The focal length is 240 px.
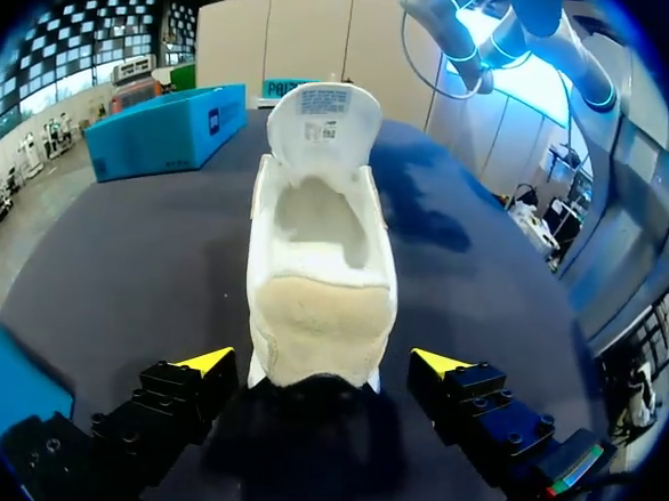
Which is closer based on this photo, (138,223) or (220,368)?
(220,368)

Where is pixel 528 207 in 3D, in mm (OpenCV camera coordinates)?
(1983, -467, 1855)

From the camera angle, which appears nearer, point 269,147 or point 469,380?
point 469,380

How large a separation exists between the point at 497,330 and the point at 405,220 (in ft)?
0.626

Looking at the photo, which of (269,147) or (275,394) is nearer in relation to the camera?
(275,394)

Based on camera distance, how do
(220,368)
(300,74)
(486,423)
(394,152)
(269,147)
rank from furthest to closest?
(300,74), (394,152), (269,147), (220,368), (486,423)

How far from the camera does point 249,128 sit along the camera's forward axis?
607mm

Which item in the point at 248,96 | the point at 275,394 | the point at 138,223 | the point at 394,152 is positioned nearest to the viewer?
the point at 275,394

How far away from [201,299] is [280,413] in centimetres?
12.3

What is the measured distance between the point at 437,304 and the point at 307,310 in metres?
0.184

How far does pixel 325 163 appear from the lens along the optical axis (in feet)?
0.631

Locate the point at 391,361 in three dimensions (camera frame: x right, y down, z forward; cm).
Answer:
(4.6, 8.9, 17.7)

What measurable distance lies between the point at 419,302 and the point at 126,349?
28.1cm

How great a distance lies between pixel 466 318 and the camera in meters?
0.215

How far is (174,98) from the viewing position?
53.1cm

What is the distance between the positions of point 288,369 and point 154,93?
12.643ft

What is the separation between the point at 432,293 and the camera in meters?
0.235

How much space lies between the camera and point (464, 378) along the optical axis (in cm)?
6.2

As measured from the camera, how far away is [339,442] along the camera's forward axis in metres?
0.126

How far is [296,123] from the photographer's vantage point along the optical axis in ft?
0.476

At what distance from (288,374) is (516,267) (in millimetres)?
358

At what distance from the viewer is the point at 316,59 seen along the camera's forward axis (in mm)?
1673

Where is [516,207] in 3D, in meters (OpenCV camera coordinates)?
(1.843, -0.459, 1.905)
